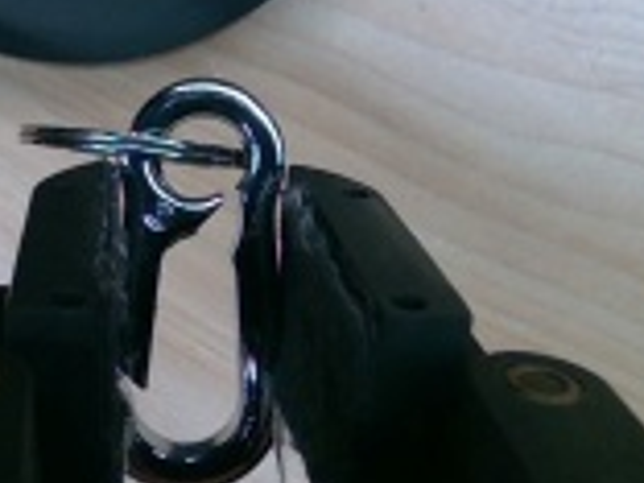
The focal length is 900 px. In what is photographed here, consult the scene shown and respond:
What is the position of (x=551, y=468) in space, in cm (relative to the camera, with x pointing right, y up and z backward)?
(1.5, -1.6, -6.8)

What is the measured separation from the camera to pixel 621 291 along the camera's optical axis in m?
0.267

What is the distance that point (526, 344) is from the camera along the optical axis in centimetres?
26.4

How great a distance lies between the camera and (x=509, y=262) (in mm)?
260

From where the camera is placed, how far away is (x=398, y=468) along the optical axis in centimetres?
8.0

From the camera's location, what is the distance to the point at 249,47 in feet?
0.783

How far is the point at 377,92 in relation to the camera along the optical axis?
0.247m

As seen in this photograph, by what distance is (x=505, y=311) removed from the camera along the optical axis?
0.261 metres

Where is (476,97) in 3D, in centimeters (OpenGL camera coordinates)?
(4.0, 3.9, -25.2)

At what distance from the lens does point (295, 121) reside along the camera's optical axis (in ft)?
0.799

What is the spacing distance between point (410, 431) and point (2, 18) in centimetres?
18.6

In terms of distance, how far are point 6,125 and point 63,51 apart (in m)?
0.025

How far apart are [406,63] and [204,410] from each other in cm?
10.9

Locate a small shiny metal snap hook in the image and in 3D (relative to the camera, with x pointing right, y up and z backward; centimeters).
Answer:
(204, 307), at (-3.3, -1.8, -24.5)

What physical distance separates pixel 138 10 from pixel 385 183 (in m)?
0.081
